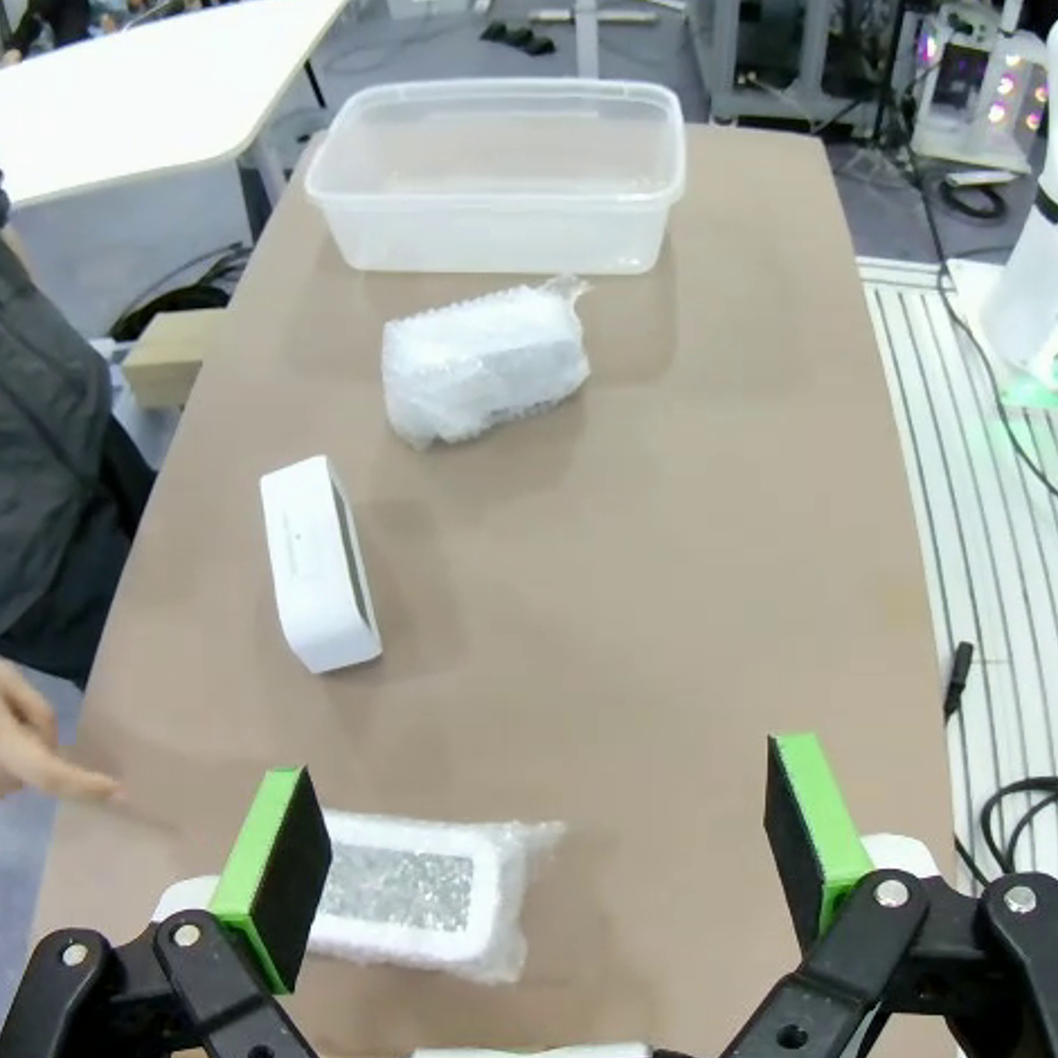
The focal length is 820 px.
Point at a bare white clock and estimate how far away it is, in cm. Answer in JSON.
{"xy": [320, 563], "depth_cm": 49.2}
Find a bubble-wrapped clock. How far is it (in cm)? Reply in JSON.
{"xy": [408, 897], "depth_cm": 40.3}
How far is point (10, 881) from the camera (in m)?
1.319
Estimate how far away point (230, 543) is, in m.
0.587
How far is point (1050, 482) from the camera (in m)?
0.698
